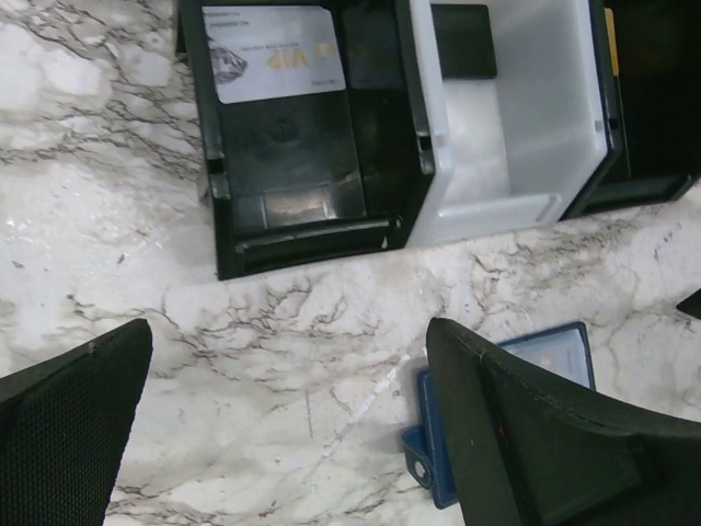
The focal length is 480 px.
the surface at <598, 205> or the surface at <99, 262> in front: the surface at <99, 262>
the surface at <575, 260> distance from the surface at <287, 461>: 27.5 cm
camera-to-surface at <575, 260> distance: 39.8 cm
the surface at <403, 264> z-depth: 34.2 cm
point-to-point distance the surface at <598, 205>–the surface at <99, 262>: 34.0 cm
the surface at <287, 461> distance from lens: 31.2 cm
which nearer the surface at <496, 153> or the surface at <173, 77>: the surface at <173, 77>
